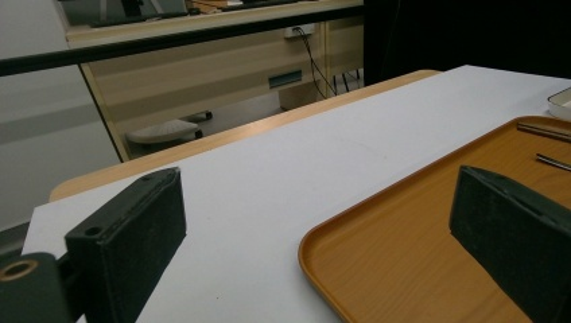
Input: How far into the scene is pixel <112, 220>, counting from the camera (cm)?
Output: I'd estimate 6.4 centimetres.
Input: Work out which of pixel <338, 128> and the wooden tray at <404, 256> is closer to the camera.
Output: The wooden tray at <404, 256>, it seems.
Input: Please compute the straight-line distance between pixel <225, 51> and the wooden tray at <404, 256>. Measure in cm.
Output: Around 132.9 centimetres, point to point.
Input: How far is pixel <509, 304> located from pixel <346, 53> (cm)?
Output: Roughly 166.0 centimetres in a straight line.
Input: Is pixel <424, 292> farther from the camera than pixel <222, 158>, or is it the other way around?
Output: I think pixel <222, 158>.
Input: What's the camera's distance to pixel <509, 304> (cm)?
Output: 17.6 centimetres, roughly.
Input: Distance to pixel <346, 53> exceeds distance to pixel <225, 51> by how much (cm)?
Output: It's 31.2 centimetres deeper.
